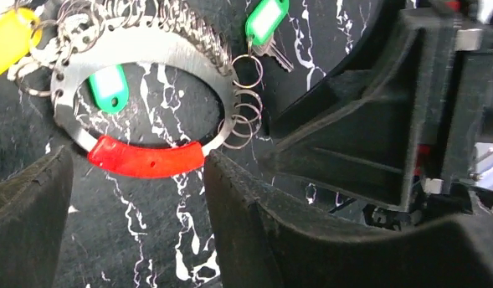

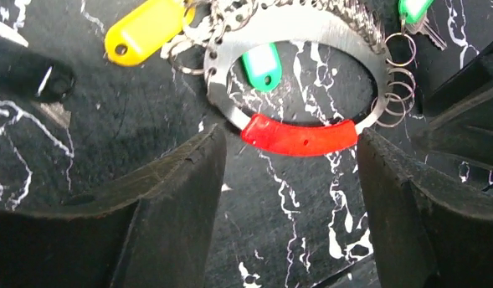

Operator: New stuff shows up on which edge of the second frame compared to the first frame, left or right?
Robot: Left.
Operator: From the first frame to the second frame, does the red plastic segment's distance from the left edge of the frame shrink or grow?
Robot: Grow.
